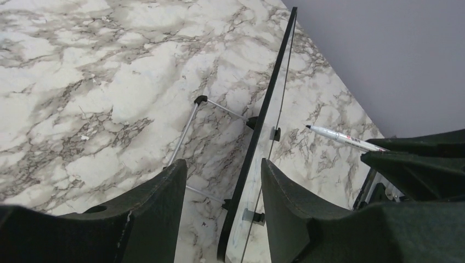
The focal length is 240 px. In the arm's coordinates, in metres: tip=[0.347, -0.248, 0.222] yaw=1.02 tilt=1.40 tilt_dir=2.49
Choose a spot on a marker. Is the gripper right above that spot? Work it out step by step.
Marker: pixel (341, 138)
Going straight down, the gripper lands at: (152, 215)
Error right in the picture ~ 0.138 m
Error up in the picture ~ 0.056 m
Picture right, in the arm's axes = (cos(yaw), sin(yaw)) = (cos(1.02), sin(1.02)) = (0.523, 0.852)
Picture up, in the arm's axes = (-sin(yaw), cos(yaw)) = (-0.852, 0.523)
Move = error right * picture right + error up * picture up = 0.138 * (0.523, 0.852) + 0.056 * (-0.852, 0.523) = (0.024, 0.147) m
Target = tip + move = (0.347, -0.248) + (0.024, 0.147) = (0.371, -0.101) m
Length of the move = sqrt(0.024**2 + 0.147**2) = 0.149 m
Lined up (within 0.02 m)? 0.149 >= 0.02, so no
